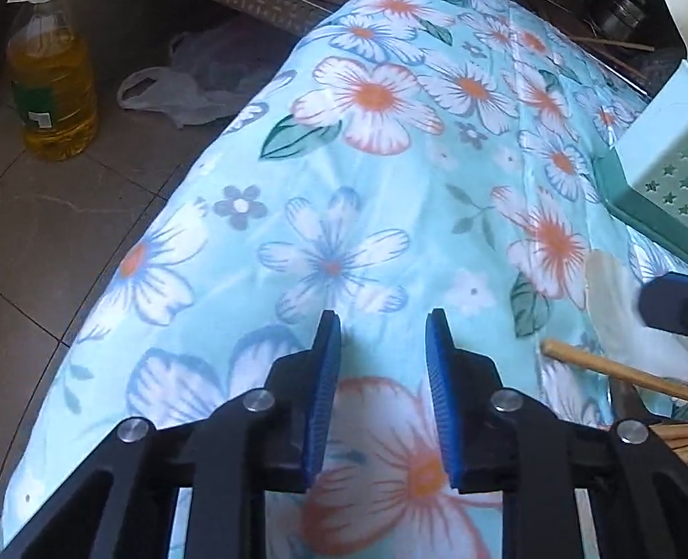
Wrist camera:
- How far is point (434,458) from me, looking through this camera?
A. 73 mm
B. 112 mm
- B. 112 mm
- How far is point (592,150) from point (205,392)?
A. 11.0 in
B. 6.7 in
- A. 11.0 in
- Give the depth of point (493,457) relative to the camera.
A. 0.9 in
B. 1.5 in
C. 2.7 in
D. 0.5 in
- C. 2.7 in
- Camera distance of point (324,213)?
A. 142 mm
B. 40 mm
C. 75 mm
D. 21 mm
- A. 142 mm
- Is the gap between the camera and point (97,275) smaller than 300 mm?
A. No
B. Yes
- A. No
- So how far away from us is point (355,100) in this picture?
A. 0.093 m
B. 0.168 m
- B. 0.168 m
